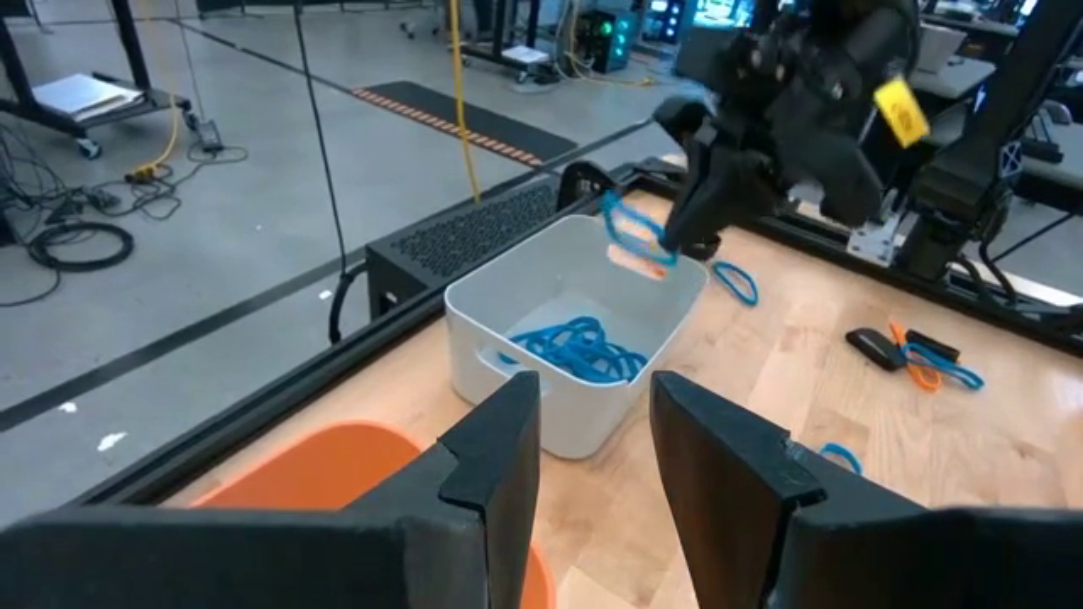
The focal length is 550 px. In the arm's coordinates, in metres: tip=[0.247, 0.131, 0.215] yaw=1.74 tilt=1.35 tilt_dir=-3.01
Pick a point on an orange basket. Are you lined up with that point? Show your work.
Orange basket: at (359, 450)
Where the gripper would land if lowered vertically: below the picture
Error right in the picture ≈ -0.084 m
Error up in the picture ≈ 0.113 m
Picture right, in the arm's axes = (cos(yaw), sin(yaw)) = (cos(1.74), sin(1.74)) = (-0.168, 0.986)
Picture up, in the arm's axes = (-sin(yaw), cos(yaw)) = (-0.986, -0.168)
Move = error right · picture right + error up · picture up = -0.084 · (-0.168, 0.986) + 0.113 · (-0.986, -0.168) = (-0.097, -0.102) m
New position = tip + move = (0.247, 0.131) + (-0.097, -0.102) = (0.150, 0.029) m
Length of the move = √((-0.097)² + (-0.102)²) = 0.141 m
Lined up (within 0.02 m)? 0.141 ≥ 0.02, so no
